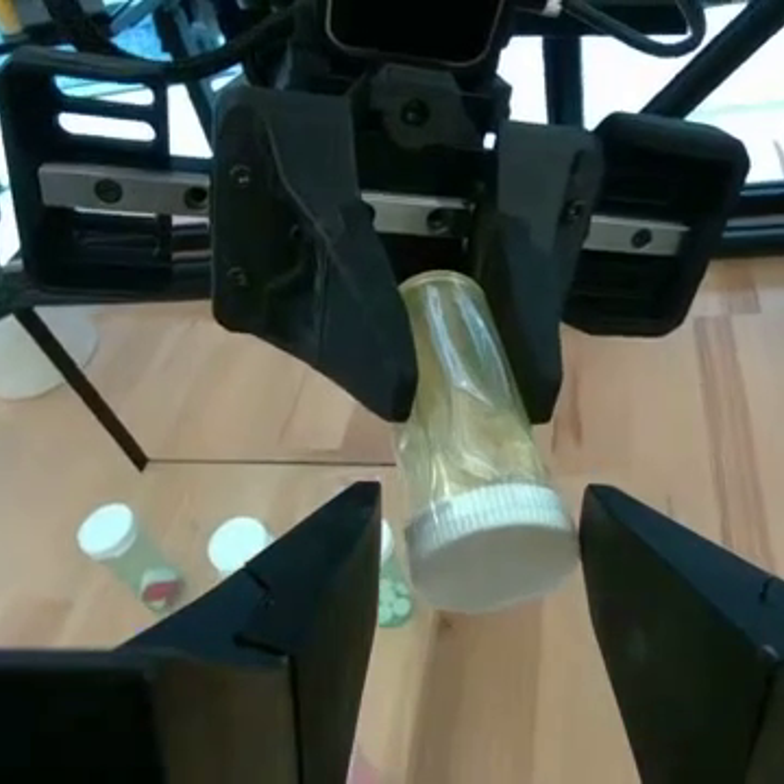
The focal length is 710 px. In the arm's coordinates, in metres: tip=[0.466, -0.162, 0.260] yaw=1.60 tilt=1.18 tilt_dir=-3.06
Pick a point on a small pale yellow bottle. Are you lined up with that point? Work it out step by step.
Small pale yellow bottle: pixel (488, 534)
Spot straight below the gripper: (485, 522)
Offset right in the picture ≈ 0.001 m
Offset up in the picture ≈ -0.008 m
Picture right, in the arm's axes = (cos(yaw), sin(yaw)) = (cos(1.60), sin(1.60)) = (-0.029, 1.000)
Picture up, in the arm's axes = (-sin(yaw), cos(yaw)) = (-1.000, -0.029)
Move = offset right × picture right + offset up × picture up = 0.001 × (-0.029, 1.000) + (-0.008) × (-1.000, -0.029) = (0.008, 0.001) m
New position = tip + move = (0.466, -0.162) + (0.008, 0.001) = (0.474, -0.161) m
Length of the move = √(0.008² + 0.001²) = 0.008 m
Lined up (within 0.02 m)? 0.008 < 0.02, so yes
